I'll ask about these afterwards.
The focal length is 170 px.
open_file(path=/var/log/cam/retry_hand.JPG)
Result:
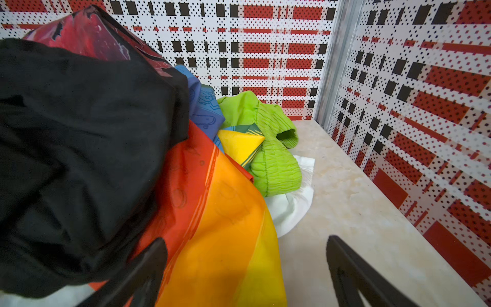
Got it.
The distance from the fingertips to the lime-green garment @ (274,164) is 13.1 centimeters.
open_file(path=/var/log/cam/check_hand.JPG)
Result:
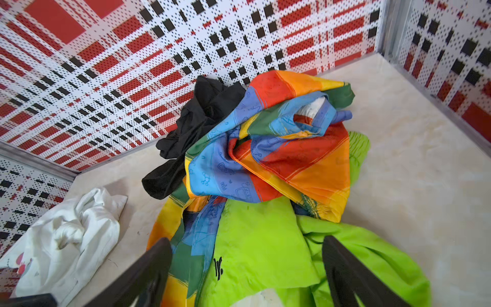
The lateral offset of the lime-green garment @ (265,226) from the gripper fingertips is 2.6 centimeters to the right.
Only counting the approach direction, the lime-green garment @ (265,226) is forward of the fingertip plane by 10.4 centimeters.
